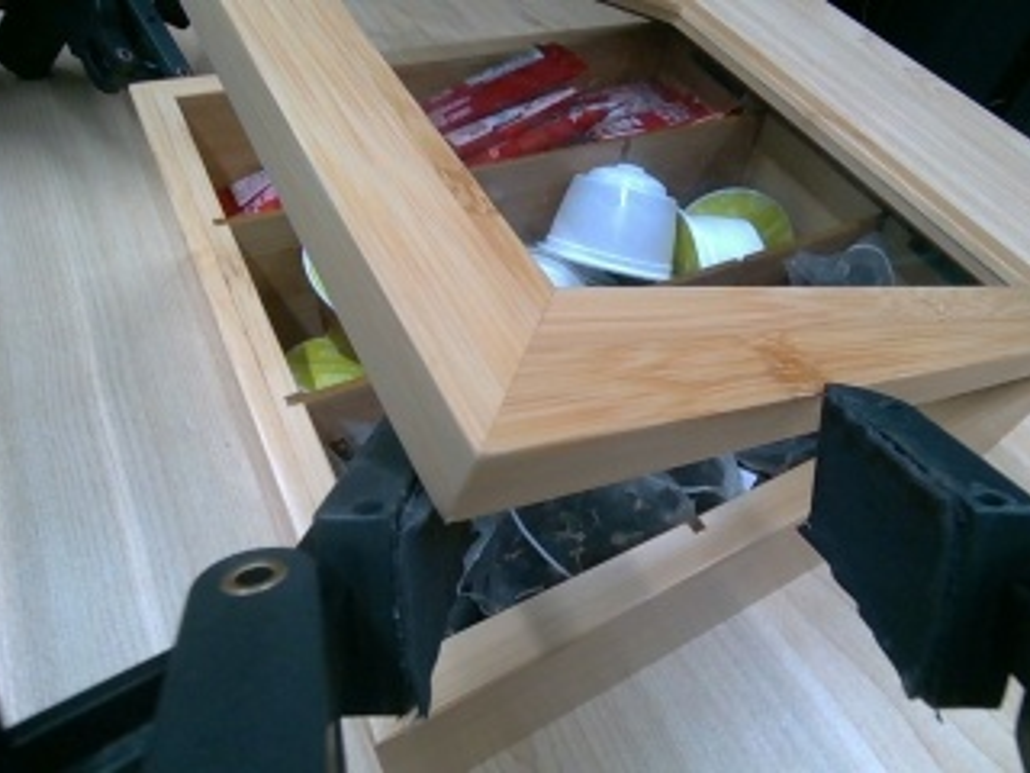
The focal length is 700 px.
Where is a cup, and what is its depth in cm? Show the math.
Pixel: (613, 233)
Edges: (562, 203), (674, 231)
Span in pixels = √((674 − 562)² + (231 − 203)²) = 115 px
True span ≈ 4.0 cm
Distance from the camera = focal length × true span / span in pixels = 700 × 4.0 / 115 = 24.3 cm
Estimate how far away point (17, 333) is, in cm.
25.0
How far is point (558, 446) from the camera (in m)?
0.08
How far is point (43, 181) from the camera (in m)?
0.30
